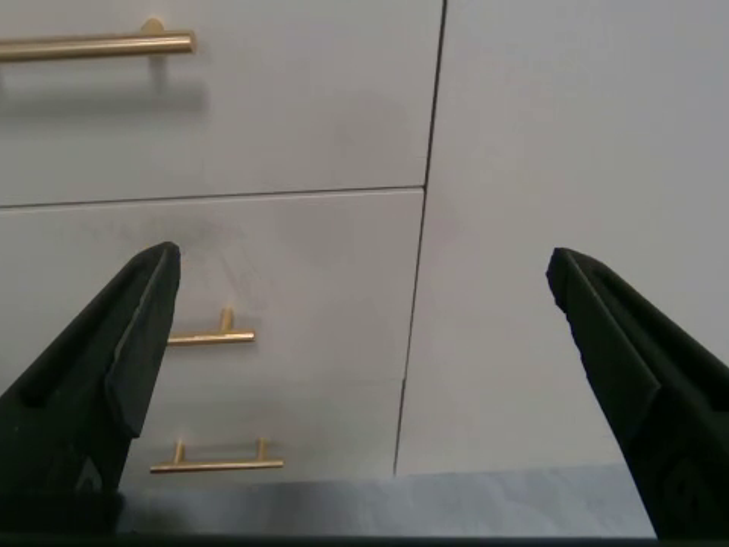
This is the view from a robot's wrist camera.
Who's closer to the camera, the point at column 119, row 53 or the point at column 81, row 155? Reply in plain English.
The point at column 119, row 53 is the nearer one.

Who's closer to the camera, the pale drawers at pixel column 154, row 137 or the point at column 480, row 195? Reply in plain English.
The pale drawers at pixel column 154, row 137 is the nearer one.

Who's closer to the camera, the point at column 257, row 330 or the point at column 439, row 392? Reply in plain English.
The point at column 257, row 330 is the nearer one.

Who's closer to the camera, the point at column 723, row 319 or the point at column 56, row 91? Reply in plain English.
The point at column 56, row 91 is the nearer one.

